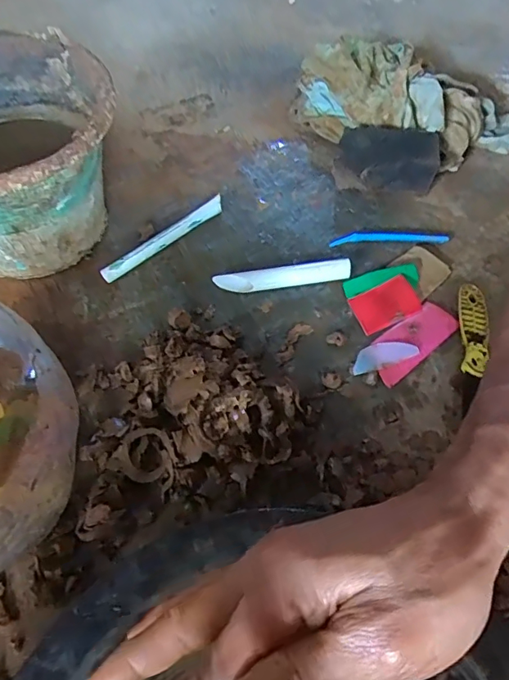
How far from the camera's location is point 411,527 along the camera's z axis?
0.646ft

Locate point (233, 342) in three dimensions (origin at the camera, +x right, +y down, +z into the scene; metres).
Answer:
(-0.021, 0.002, 0.502)

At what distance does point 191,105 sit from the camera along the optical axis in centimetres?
72.6

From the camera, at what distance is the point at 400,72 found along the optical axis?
25.62 inches

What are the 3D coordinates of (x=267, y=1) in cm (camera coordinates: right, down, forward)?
(2.2, -59.5, 87.2)

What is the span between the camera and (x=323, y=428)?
460 mm

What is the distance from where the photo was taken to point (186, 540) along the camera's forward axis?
32.5cm

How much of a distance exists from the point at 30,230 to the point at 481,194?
1.739 feet

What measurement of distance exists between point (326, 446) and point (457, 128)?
44.1 centimetres

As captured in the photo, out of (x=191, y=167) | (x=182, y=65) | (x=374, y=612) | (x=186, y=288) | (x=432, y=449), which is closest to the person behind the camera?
(x=374, y=612)

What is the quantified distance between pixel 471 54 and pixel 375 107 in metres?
0.256

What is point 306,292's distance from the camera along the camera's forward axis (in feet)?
1.812

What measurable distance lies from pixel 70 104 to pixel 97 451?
39.5 cm

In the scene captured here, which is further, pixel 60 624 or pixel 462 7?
pixel 462 7

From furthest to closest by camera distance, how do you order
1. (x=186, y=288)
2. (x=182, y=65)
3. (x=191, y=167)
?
(x=182, y=65)
(x=191, y=167)
(x=186, y=288)

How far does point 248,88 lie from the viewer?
73.5 centimetres

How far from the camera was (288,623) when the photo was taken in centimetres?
18.5

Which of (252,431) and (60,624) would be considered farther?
(252,431)

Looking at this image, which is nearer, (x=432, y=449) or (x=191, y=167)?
(x=432, y=449)

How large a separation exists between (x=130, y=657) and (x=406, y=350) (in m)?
0.373

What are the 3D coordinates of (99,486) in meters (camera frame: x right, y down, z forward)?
(-0.131, 0.123, 0.415)

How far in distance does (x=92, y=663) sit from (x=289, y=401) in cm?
24.7

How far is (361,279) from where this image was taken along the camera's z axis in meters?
0.539
